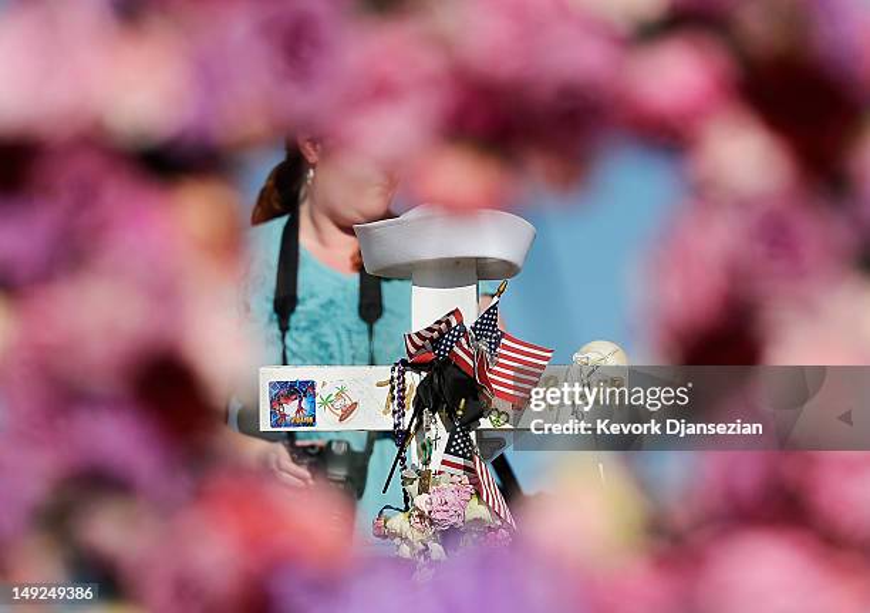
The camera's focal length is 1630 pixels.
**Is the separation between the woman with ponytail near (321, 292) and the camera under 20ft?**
Yes

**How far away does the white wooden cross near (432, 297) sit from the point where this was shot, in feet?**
Relative to the camera, the white wooden cross near (432, 297) sits at a depth of 8.6ft.

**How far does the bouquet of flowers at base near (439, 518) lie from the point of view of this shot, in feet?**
In this image, the depth of the bouquet of flowers at base near (439, 518) is roughly 8.5ft.

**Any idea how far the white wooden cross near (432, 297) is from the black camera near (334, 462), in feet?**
The vector from the white wooden cross near (432, 297) to the black camera near (334, 462) has a length of 1.0ft.

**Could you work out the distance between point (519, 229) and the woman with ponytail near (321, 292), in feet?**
The segment joining point (519, 229) and the woman with ponytail near (321, 292) has a length of 1.2ft.

